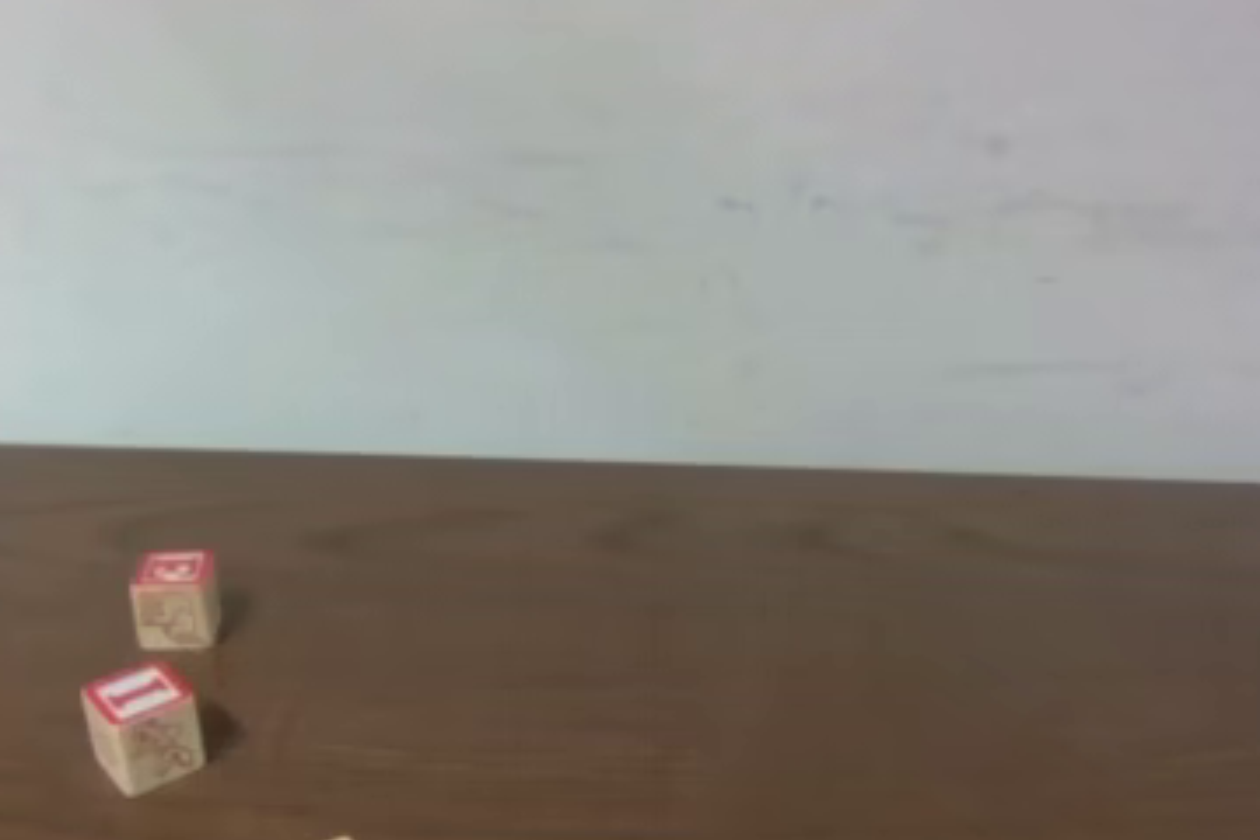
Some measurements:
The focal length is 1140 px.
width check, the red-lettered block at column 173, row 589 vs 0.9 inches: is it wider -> Yes
